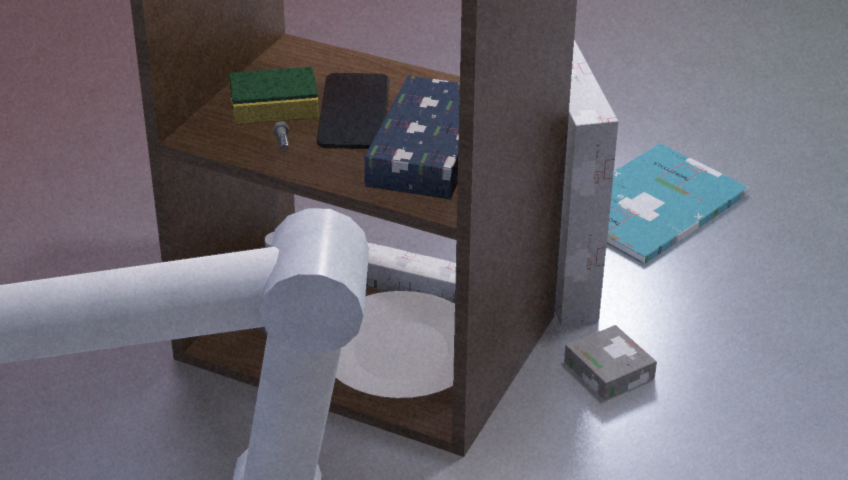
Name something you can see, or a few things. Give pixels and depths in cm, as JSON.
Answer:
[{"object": "phone", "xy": [352, 109], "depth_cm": 173.1}, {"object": "plate", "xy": [401, 346], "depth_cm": 187.1}]

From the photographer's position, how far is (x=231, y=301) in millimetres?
1268

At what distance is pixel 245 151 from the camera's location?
1676 millimetres

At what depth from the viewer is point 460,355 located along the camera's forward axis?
165.9 cm

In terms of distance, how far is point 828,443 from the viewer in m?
1.767

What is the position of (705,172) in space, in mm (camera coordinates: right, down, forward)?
(403, -97, 2194)

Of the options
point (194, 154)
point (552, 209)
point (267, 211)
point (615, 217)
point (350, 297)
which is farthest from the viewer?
point (615, 217)

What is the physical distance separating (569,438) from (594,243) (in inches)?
9.72

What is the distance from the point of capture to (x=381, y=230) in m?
2.098

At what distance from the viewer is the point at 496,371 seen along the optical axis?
5.824 feet

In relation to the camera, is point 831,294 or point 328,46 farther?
point 831,294

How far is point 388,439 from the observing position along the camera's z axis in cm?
176.8

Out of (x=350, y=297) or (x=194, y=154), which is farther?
(x=194, y=154)

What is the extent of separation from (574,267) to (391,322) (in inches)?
9.34

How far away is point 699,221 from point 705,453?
44.4 cm

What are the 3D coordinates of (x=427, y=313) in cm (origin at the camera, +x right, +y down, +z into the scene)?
(0.4, 9.2, 191.4)

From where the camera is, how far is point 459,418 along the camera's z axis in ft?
5.623

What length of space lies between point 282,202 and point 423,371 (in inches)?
12.87
